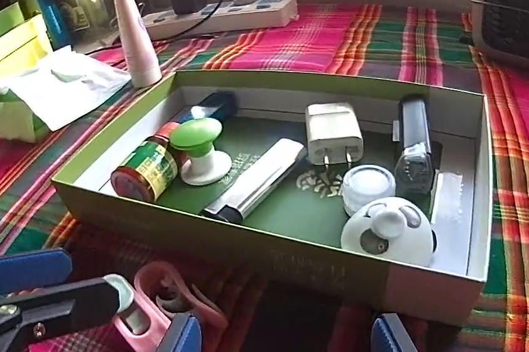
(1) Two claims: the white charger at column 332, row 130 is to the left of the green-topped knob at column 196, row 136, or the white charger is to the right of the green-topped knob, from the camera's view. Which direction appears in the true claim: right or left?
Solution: right
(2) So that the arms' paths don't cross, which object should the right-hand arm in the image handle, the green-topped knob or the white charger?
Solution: the white charger
